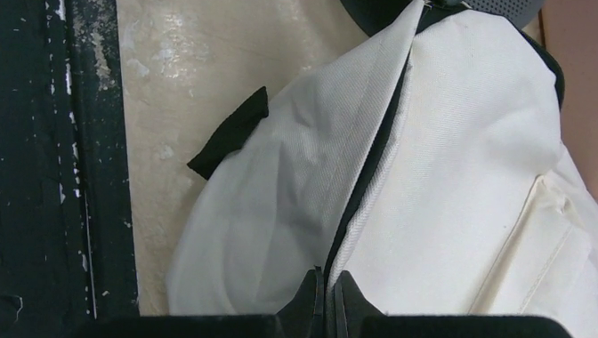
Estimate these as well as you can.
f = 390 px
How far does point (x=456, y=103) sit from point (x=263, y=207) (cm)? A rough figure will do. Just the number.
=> 11
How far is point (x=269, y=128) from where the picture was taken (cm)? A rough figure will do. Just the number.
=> 20
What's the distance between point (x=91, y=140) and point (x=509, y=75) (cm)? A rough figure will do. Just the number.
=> 26
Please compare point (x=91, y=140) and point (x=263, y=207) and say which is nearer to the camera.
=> point (x=263, y=207)
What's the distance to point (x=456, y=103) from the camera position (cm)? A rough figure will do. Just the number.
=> 19
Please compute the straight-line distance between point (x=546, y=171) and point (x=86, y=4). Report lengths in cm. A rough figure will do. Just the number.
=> 33
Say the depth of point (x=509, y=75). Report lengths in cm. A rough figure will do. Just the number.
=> 21
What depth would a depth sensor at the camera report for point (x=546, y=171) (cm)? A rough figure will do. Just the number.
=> 26
